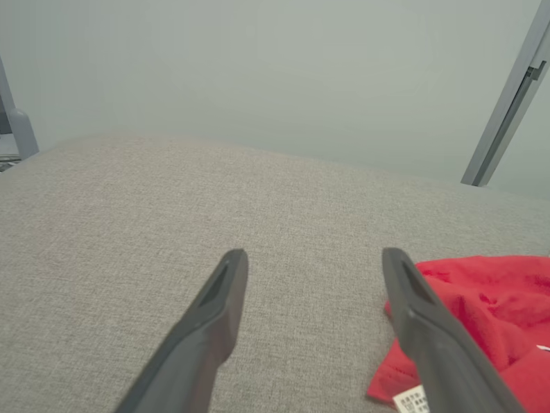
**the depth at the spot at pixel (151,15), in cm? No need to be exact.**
62 centimetres.

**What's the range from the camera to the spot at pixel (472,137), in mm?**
642 millimetres.

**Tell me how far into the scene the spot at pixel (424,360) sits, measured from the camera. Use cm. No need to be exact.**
7 centimetres.

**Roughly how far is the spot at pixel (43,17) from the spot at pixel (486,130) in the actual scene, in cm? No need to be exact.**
84 centimetres.

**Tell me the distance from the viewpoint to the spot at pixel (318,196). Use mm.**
335 millimetres.

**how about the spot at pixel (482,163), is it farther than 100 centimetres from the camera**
No.

